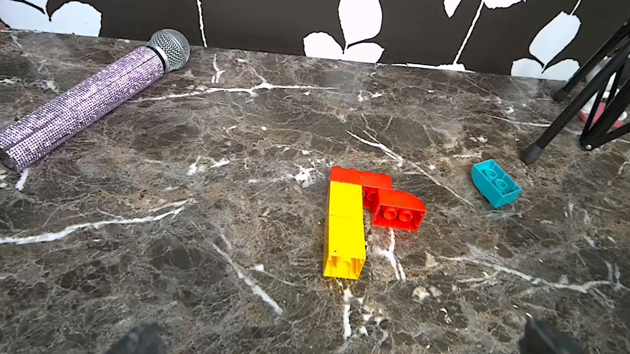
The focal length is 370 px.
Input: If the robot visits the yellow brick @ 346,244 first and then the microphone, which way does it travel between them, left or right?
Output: Left.
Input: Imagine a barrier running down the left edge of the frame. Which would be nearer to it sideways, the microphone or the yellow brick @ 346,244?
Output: The microphone.
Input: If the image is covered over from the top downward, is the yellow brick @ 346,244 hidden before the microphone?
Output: No.
